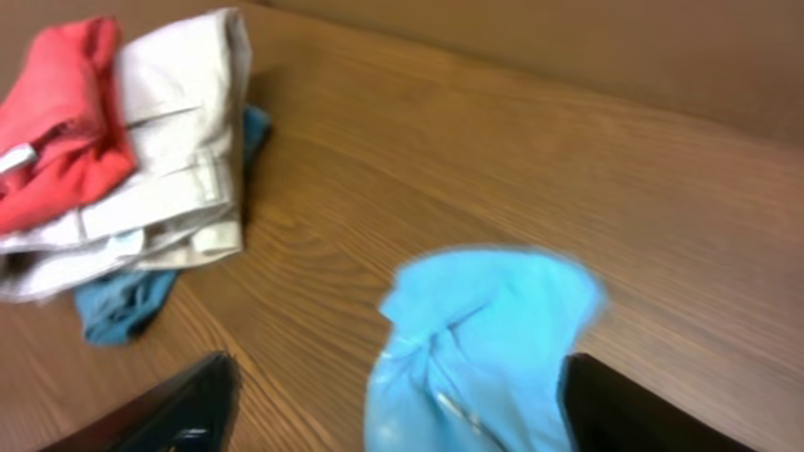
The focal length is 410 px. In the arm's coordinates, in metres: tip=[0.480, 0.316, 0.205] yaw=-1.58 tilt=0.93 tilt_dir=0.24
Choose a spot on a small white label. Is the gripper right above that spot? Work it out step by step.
Small white label: pixel (20, 155)
Going straight down, the gripper lands at: (495, 410)
Gap right in the image ≈ -0.370 m
Gap up in the image ≈ 0.196 m
Image right, in the arm's axes = (cos(yaw), sin(yaw)) = (cos(-1.58), sin(-1.58)) = (-0.009, -1.000)
Image up, in the arm's axes = (-sin(yaw), cos(yaw)) = (1.000, -0.009)
Move = gap right × image right + gap up × image up = -0.370 × (-0.009, -1.000) + 0.196 × (1.000, -0.009) = (0.199, 0.368) m
Goal = tip + move = (0.480, 0.316) + (0.199, 0.368) = (0.679, 0.684) m
Distance to move = √(0.199² + 0.368²) = 0.418 m
Lined up (within 0.02 m)? 0.418 ≥ 0.02, so no
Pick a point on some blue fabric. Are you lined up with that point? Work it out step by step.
Blue fabric: pixel (490, 309)
Going straight down, the gripper lands at: (495, 410)
Gap right in the image ≈ 0.002 m
Gap up in the image ≈ 0.071 m
Image right, in the arm's axes = (cos(yaw), sin(yaw)) = (cos(-1.58), sin(-1.58)) = (-0.009, -1.000)
Image up, in the arm's axes = (-sin(yaw), cos(yaw)) = (1.000, -0.009)
Move = gap right × image right + gap up × image up = 0.002 × (-0.009, -1.000) + 0.071 × (1.000, -0.009) = (0.071, -0.003) m
Goal = tip + move = (0.480, 0.316) + (0.071, -0.003) = (0.551, 0.313) m
Distance to move = √(0.071² + (-0.003)²) = 0.071 m
Lined up (within 0.02 m)? 0.071 ≥ 0.02, so no
